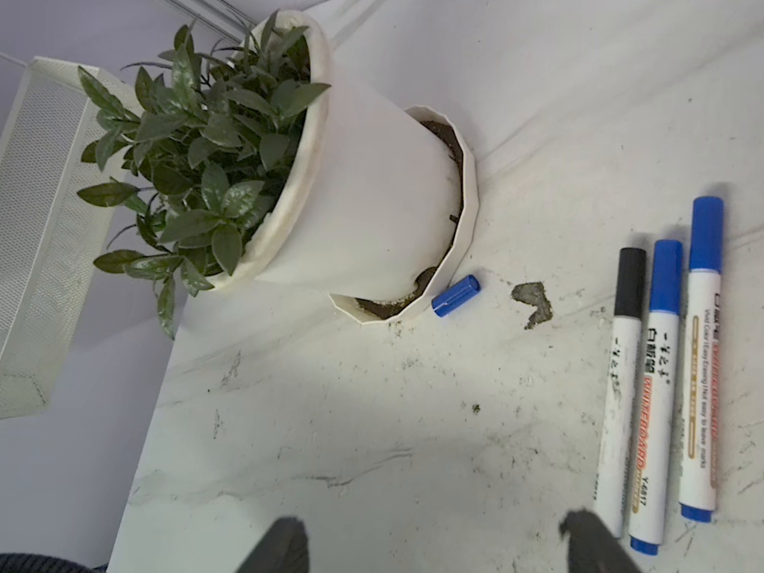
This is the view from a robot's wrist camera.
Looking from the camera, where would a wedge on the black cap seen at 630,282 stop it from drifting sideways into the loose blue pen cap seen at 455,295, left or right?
Left
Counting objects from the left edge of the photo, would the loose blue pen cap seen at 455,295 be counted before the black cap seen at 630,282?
Yes
